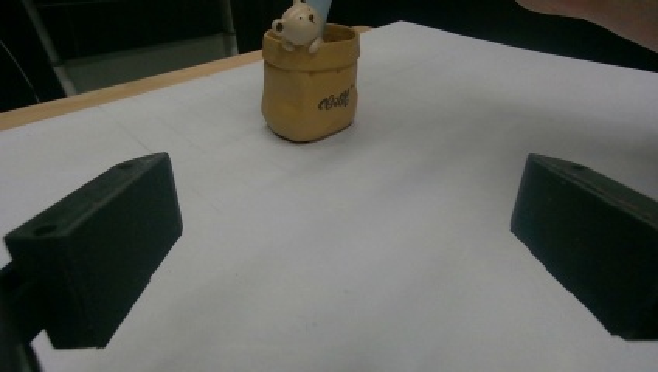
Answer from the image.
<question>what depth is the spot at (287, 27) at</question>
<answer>221 mm.</answer>
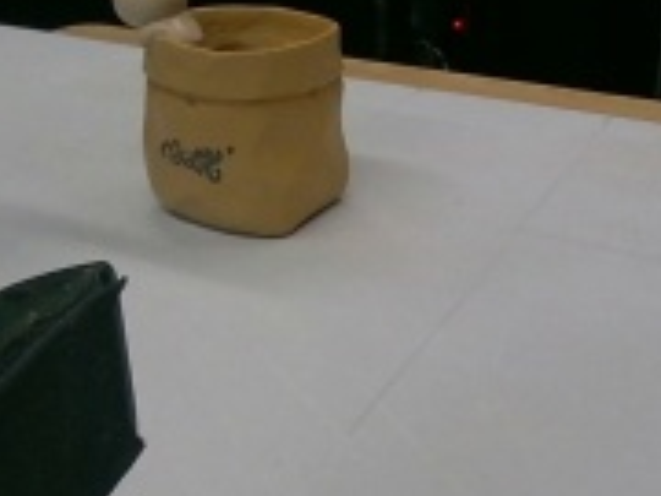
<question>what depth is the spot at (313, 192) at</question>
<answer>332 mm.</answer>
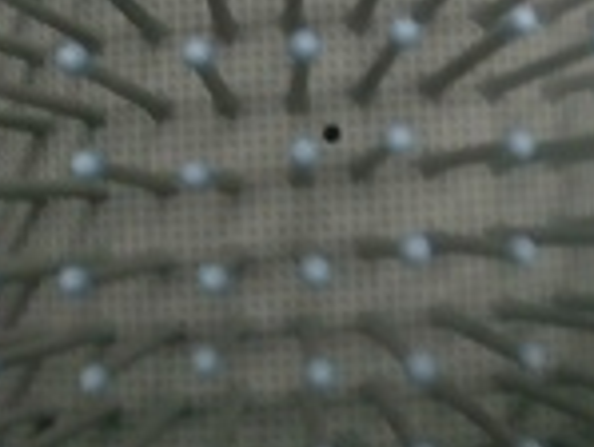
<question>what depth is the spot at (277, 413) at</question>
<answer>81 mm.</answer>
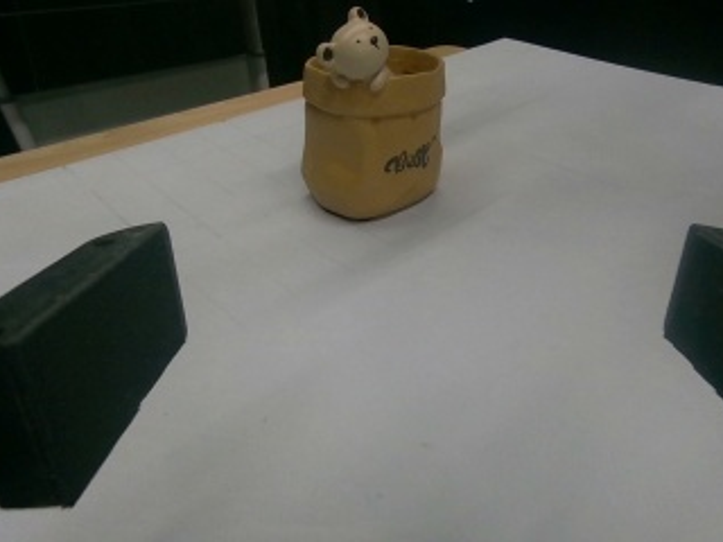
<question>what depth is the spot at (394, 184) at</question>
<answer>271 mm.</answer>
